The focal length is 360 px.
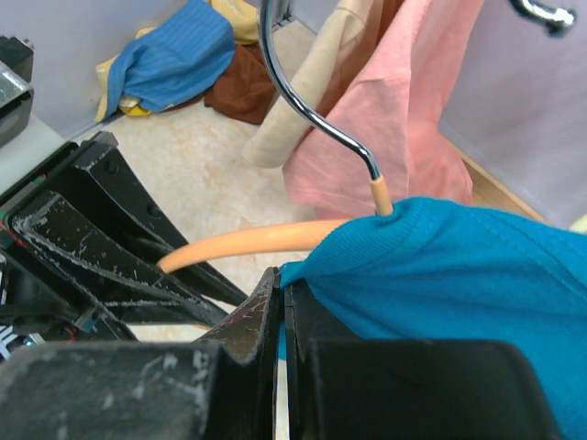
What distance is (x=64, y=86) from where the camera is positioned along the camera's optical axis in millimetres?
606

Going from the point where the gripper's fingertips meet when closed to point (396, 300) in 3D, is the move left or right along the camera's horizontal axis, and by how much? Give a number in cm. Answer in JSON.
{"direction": "right", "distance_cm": 4.0}

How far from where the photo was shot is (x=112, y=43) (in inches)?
24.55

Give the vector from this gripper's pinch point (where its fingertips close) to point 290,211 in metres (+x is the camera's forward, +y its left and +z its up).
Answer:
(0.506, 0.002, 0.041)

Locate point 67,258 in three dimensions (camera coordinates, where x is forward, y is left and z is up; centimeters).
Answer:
(17.6, 11.2, -1.8)

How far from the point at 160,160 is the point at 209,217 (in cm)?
14.6

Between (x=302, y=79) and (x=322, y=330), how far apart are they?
0.306 metres

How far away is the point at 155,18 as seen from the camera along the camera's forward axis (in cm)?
65.8

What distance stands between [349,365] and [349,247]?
8.3 cm

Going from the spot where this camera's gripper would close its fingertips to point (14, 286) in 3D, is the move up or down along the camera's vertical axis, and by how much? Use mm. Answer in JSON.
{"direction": "down", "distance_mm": 51}

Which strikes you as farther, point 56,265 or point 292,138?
point 292,138

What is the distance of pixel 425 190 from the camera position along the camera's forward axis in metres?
0.660

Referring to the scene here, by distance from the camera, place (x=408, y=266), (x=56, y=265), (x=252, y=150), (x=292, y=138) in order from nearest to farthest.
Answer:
1. (x=408, y=266)
2. (x=56, y=265)
3. (x=292, y=138)
4. (x=252, y=150)

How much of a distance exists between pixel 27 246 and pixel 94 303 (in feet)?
0.181

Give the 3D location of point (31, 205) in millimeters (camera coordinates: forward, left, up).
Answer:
(163, 120, 8)

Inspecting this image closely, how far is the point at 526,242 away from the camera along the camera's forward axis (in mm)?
101

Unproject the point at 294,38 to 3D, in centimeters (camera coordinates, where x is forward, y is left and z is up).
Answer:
(84.5, -0.4, 43.5)

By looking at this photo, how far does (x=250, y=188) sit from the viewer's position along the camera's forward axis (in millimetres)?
662

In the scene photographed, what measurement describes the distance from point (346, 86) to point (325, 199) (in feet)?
0.451

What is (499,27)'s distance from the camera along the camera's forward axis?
61.4 centimetres

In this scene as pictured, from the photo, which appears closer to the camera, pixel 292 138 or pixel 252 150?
pixel 292 138

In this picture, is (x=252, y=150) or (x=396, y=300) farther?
(x=252, y=150)

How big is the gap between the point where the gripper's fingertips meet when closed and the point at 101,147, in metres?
0.120

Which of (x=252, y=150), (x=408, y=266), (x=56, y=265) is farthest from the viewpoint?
(x=252, y=150)

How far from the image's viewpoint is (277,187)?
671mm

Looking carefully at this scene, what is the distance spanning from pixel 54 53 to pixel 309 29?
556 millimetres

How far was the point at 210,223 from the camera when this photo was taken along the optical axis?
621 millimetres
